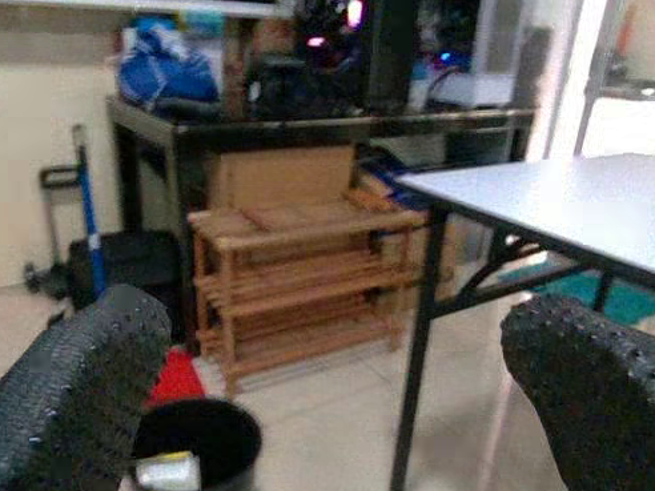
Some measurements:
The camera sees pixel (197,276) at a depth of 55.0 inches.
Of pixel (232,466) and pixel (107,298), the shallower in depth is pixel (107,298).
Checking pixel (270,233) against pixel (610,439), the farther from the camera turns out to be pixel (270,233).
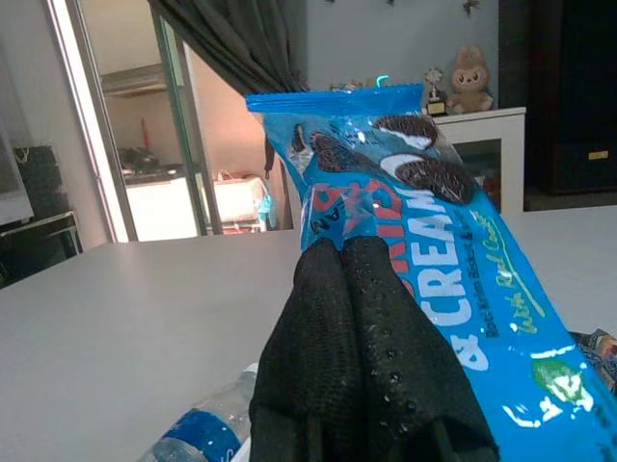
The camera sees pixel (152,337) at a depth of 16.9 inches.
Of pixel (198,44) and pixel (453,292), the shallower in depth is pixel (453,292).
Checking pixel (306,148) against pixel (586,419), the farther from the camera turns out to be pixel (306,148).
